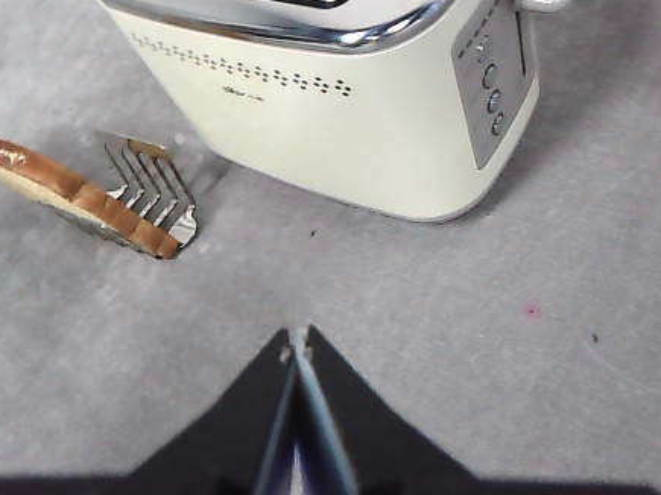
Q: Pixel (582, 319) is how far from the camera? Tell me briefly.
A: Looks like 0.404 metres.
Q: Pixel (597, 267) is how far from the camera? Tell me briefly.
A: Looks like 0.416 metres.
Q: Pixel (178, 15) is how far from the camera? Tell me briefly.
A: Looks like 0.374 metres.
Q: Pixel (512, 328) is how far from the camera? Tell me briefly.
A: Looks like 0.413 metres.
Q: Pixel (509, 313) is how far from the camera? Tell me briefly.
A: Looks like 0.418 metres.
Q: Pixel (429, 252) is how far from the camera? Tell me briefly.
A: Looks like 0.455 metres.
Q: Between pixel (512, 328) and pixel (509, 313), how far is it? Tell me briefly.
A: My estimate is 0.010 metres.
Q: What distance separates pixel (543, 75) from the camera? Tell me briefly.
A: Roughly 0.499 metres.
